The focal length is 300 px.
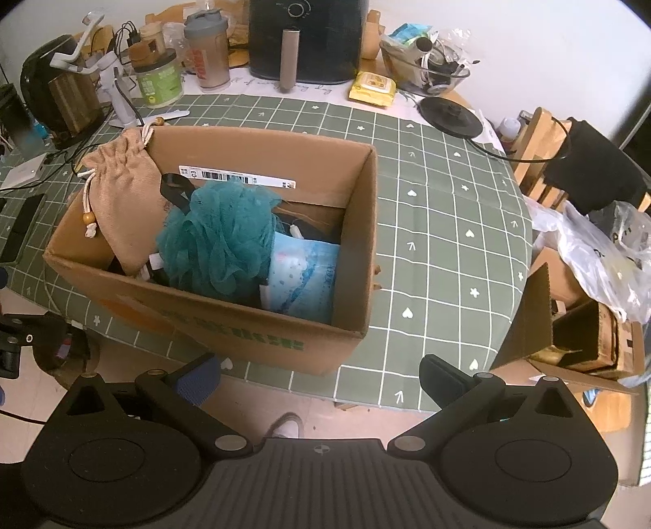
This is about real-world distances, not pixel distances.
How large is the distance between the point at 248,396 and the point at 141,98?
97.2cm

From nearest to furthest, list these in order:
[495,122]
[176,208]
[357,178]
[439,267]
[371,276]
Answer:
[371,276], [176,208], [357,178], [439,267], [495,122]

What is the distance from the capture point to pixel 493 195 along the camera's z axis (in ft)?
1.522

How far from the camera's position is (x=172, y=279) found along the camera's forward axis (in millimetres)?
242

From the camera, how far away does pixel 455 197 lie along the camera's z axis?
1.476 ft

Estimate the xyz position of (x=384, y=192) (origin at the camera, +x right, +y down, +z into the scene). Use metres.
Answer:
(0.096, -0.136, 0.439)

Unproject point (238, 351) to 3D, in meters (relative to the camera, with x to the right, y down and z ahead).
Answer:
(-0.078, 0.064, 0.276)

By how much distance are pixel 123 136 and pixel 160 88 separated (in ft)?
1.366

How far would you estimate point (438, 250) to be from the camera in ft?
1.318

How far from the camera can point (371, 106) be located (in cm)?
55.4

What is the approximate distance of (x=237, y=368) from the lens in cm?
31.5

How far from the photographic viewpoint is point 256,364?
1.040ft

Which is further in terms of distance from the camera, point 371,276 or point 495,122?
point 495,122

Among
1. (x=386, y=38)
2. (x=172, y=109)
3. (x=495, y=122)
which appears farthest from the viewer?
(x=495, y=122)

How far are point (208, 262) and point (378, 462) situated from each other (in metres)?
0.206

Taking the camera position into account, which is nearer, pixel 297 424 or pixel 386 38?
pixel 386 38

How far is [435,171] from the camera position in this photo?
475 millimetres

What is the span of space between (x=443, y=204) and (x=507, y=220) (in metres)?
0.126

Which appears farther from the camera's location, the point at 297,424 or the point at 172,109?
the point at 297,424

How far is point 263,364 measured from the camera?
0.311 metres

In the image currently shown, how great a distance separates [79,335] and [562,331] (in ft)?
4.810

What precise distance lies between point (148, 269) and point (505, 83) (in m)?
1.082

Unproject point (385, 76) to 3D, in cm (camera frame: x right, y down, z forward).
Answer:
(16.0, -51.7, 62.6)
